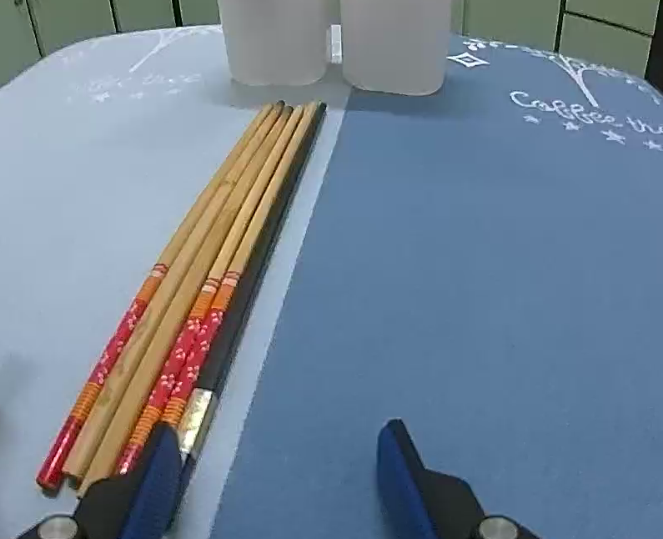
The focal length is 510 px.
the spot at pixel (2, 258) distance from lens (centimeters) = 19.3
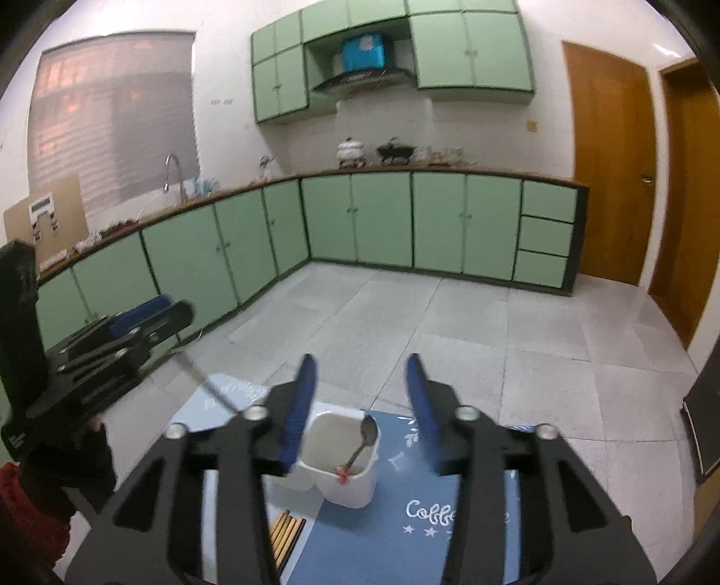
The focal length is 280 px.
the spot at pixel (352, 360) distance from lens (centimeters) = 128.2
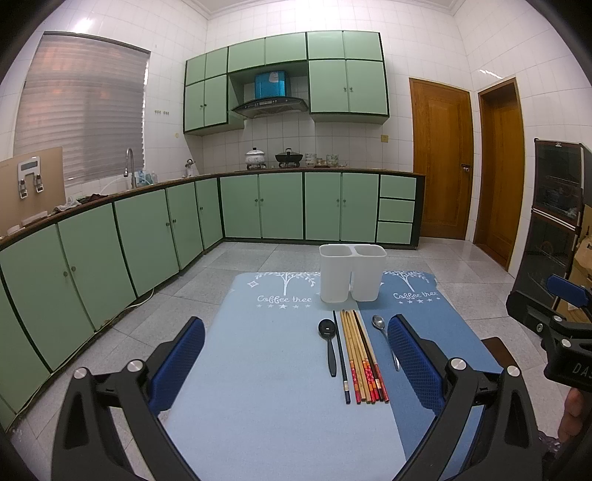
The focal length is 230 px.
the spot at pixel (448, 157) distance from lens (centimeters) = 215.7
